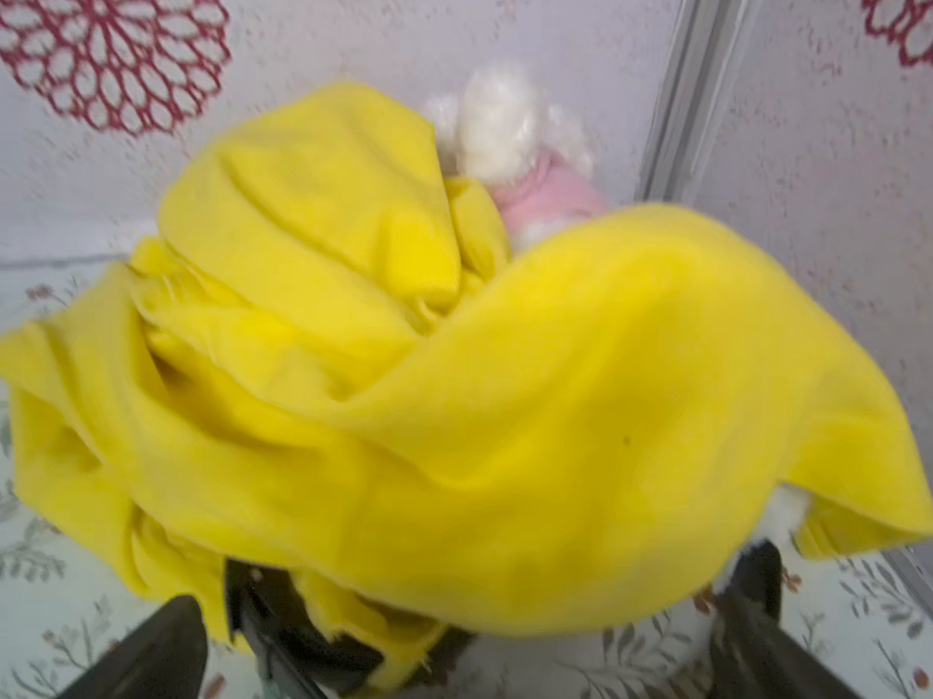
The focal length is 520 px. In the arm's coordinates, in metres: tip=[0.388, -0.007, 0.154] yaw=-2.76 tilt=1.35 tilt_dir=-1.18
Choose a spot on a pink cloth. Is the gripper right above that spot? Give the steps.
Pink cloth: pixel (551, 194)
Going straight down, the gripper lands: below the image
Offset right in the image ≈ 0.047 m
Offset up in the image ≈ 0.229 m
Image right, in the arm's axes = (cos(yaw), sin(yaw)) = (cos(-2.76), sin(-2.76)) = (-0.928, -0.372)
Image up, in the arm's axes = (-sin(yaw), cos(yaw)) = (0.372, -0.928)
Move = offset right × image right + offset up × image up = 0.047 × (-0.928, -0.372) + 0.229 × (0.372, -0.928) = (0.042, -0.230) m
Target = tip + move = (0.388, -0.007) + (0.042, -0.230) = (0.430, -0.237) m
Length of the move = √(0.042² + (-0.230)²) = 0.234 m
Lined up (within 0.02 m)? 0.234 ≥ 0.02, so no
